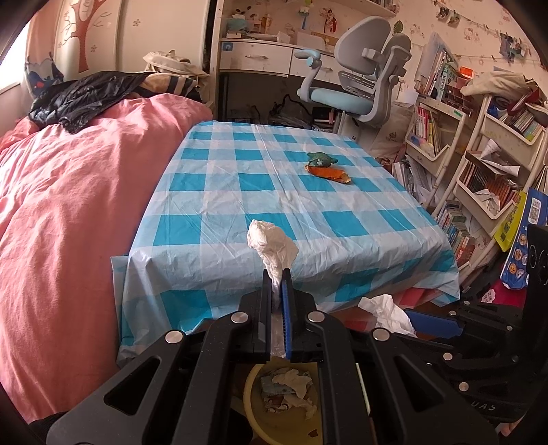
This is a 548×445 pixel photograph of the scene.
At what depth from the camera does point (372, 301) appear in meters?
0.142

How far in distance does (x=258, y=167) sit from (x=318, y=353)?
35.1 cm

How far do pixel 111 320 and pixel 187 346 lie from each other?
178mm

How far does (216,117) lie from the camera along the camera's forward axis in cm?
122.4

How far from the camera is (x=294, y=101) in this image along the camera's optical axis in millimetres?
1541

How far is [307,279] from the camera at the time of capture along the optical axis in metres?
0.230

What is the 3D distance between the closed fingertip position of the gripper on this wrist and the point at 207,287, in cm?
11.4

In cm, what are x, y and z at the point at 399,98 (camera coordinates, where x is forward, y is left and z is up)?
(110.4, -90.2, 88.0)

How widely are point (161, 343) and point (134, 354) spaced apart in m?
0.180

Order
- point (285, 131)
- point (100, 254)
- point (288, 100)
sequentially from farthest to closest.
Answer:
1. point (288, 100)
2. point (285, 131)
3. point (100, 254)

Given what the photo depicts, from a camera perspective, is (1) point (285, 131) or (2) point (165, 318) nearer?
(2) point (165, 318)

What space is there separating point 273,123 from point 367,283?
56.83 inches

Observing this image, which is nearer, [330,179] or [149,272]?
[149,272]

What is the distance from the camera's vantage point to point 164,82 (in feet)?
1.909

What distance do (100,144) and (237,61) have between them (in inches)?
39.69

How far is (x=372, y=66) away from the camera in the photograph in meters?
0.619

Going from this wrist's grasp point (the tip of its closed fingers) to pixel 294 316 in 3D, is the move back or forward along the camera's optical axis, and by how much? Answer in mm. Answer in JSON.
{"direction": "back", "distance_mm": 51}

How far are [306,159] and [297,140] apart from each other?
120mm

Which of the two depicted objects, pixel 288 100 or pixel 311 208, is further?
pixel 288 100

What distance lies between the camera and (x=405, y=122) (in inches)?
33.66

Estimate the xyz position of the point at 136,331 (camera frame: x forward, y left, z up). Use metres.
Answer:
(0.174, 0.150, -0.120)

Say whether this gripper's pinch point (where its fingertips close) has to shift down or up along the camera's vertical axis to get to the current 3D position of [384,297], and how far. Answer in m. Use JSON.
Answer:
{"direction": "down", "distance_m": 0.025}

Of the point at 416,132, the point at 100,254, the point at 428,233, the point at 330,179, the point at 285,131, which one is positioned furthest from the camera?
the point at 416,132

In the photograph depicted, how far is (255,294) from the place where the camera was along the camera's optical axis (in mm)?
97

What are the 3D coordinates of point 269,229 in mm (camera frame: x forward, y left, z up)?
(120, 2, -4)

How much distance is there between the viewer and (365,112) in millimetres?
732

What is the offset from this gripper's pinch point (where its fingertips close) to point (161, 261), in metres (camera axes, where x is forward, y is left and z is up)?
(0.067, 0.116, -0.006)
